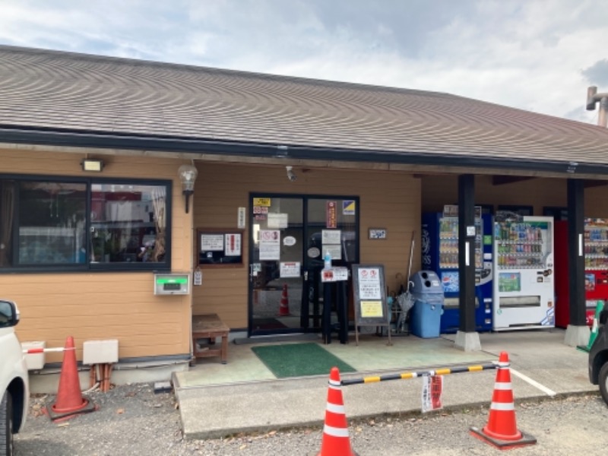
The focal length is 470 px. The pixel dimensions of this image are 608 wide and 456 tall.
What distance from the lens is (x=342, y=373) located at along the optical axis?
18.6 feet

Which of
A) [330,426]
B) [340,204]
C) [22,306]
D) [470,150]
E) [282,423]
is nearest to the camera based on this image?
[330,426]

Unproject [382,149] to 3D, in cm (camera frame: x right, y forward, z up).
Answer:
(99, 595, 99)

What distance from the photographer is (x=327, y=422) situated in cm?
351

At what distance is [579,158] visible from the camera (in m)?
6.95

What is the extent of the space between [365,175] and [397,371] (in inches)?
141

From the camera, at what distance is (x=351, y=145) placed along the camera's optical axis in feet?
19.4

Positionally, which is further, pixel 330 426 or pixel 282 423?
pixel 282 423

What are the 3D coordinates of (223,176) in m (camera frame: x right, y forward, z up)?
(-1.25, 7.38, 0.80)

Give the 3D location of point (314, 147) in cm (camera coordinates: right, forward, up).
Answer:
(12, 561, 96)

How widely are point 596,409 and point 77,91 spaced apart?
7245 mm

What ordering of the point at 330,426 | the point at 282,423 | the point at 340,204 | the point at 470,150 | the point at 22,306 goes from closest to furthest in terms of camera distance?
the point at 330,426, the point at 282,423, the point at 22,306, the point at 470,150, the point at 340,204

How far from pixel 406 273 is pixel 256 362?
3.41m

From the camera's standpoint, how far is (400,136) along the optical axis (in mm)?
6684

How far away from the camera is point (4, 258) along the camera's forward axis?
5172mm

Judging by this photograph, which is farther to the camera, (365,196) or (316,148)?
(365,196)

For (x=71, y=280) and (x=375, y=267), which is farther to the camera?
(x=375, y=267)

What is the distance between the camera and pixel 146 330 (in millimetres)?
5547

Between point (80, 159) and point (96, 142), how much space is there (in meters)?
0.67

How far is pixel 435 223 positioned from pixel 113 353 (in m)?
5.39

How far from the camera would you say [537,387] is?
5.36 m

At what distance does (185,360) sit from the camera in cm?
566

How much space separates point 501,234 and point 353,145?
3.81 meters
